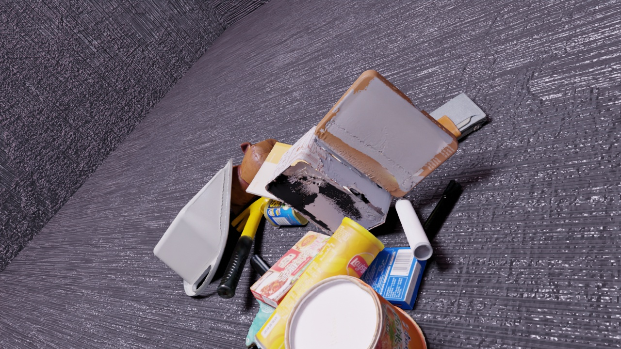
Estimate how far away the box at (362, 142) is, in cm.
68.4
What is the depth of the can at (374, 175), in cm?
79.9
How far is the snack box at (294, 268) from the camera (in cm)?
73.9
